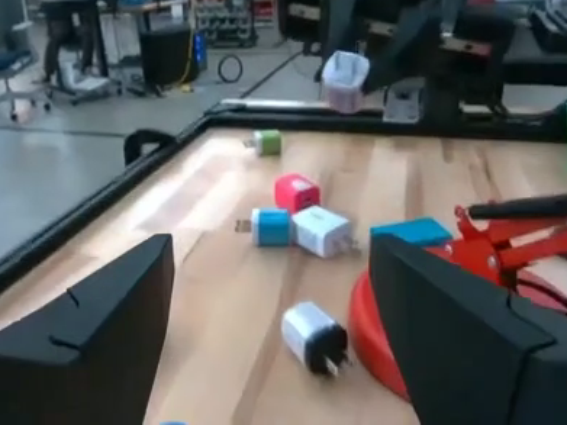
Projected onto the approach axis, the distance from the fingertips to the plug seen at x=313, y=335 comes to 0.140 meters.
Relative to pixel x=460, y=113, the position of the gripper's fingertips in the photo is lower.
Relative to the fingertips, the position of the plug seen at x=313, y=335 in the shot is lower.
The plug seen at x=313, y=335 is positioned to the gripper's right.
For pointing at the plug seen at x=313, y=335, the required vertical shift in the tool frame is down.
